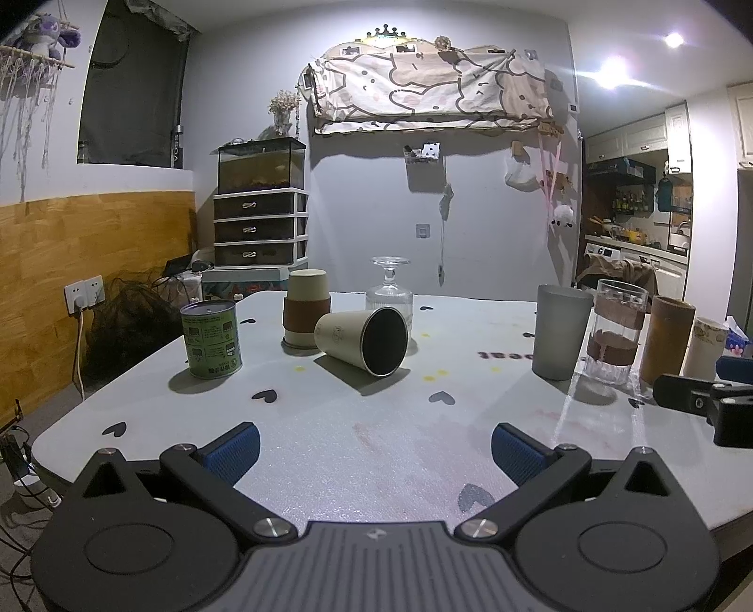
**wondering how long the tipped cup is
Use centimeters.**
11.3

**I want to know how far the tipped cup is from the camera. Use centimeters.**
38.8

